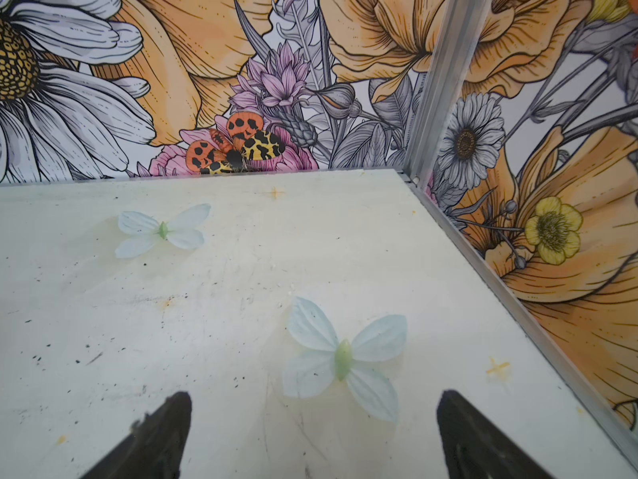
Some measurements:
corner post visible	1.
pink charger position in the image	Not visible.
